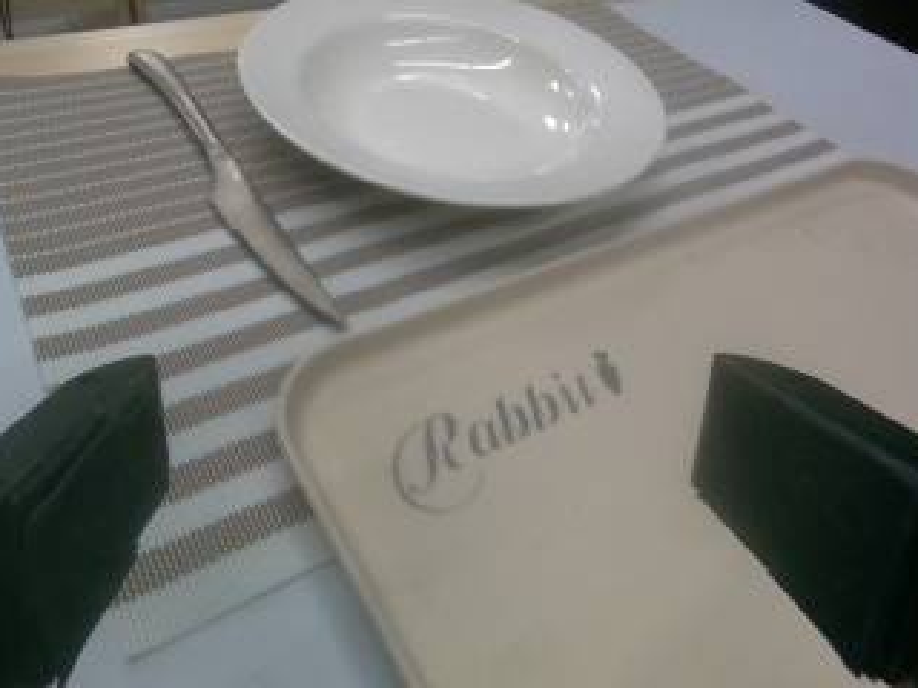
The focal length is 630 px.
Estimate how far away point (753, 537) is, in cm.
8.3
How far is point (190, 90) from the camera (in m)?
0.337
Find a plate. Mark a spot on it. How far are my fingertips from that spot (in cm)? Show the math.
Where the fingertips would meet: at (423, 385), depth ≈ 11.4 cm
Plate: at (451, 93), depth ≈ 35.1 cm
Forward = object depth - fingertip depth = 35.1 - 11.4 = 23.7 cm
Right of the fingertips ≈ 3.6 cm
Down from the fingertips ≈ -15.0 cm
Straight-line distance = √(forward² + right² + down²) = √(23.7² + 3.6² + (-15.0)²) = 28.3 cm
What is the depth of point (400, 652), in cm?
16.0
